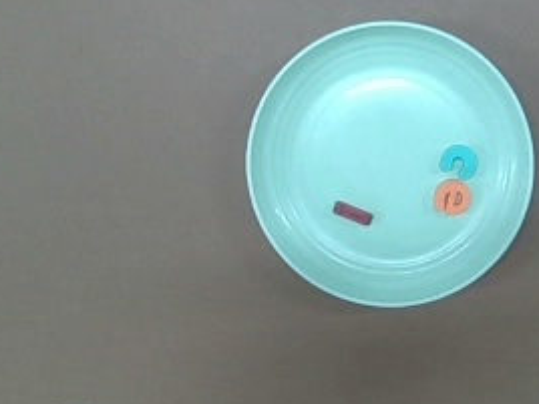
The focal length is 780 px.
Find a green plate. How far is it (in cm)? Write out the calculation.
Pixel: (356, 123)
Edge pixels: (256, 208), (525, 119)
Apparent span = √((525 - 256)² + (208 - 119)²) = 283 px
Real span ≈ 19.6 cm
Depth = focal length · real span / apparent span = 780 · 19.6 / 283 = 54.0 cm
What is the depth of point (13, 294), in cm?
58.1
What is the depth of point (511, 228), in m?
0.535
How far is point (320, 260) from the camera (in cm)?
55.3
